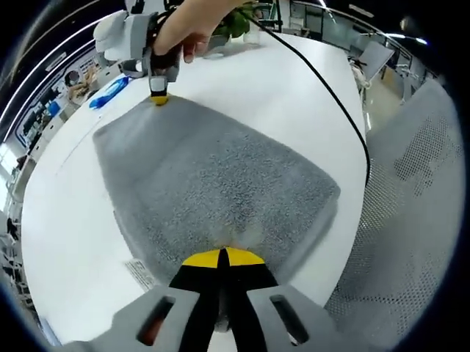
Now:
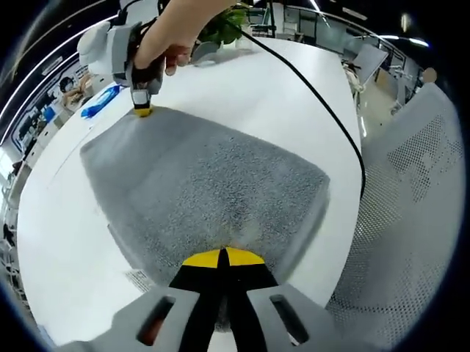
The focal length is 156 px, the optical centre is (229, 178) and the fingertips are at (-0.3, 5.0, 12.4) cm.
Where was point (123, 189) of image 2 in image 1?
[132, 178]
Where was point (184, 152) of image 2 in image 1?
[196, 146]
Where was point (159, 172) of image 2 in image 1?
[169, 164]
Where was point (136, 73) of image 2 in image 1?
[154, 60]
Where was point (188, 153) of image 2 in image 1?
[199, 147]
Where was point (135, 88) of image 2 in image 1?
[153, 74]
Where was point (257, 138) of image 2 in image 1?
[271, 139]
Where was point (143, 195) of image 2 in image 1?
[151, 186]
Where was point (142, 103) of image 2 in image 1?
[159, 90]
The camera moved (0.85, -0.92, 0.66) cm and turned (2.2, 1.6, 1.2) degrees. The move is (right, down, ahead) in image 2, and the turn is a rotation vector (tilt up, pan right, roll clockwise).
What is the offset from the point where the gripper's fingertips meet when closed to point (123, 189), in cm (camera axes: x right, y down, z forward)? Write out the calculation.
Match in image 1: (132, 178)
Lens distortion: too large to triangulate
Depth by eye ≈ 15.0 cm
Right of the camera ≈ -12.1 cm
Down from the camera ≈ 1.3 cm
From the fingertips = (right, down, depth) - fingertips = (-12.1, 1.3, 15.0) - (-0.3, 5.0, 12.4) = (-11.8, -3.7, 2.6) cm
Is that point where the fingertips would close? no
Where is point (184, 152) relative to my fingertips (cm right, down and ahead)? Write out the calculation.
Match in image 1: (196, 146)
Lens distortion: small
Corrected for the turn = (196, 146) rotated by (-2.2, -1.6, -1.2) degrees = (191, 153)
Parallax in x = 191 - 184 = 7 px, too small to triangulate
Depth by eye ≈ 17.0 cm
Right of the camera = (x - centre x) · depth / focal length = (184 - 229) · 17.0 / 156 = -4.9 cm
Down from the camera = (y - centre y) · depth / focal length = (152 - 178) · 17.0 / 156 = -2.8 cm
From the fingertips = (right, down, depth) - fingertips = (-4.9, -2.8, 17.0) - (-0.3, 5.0, 12.4) = (-4.6, -7.8, 4.6) cm
Is that point where the fingertips would close? no
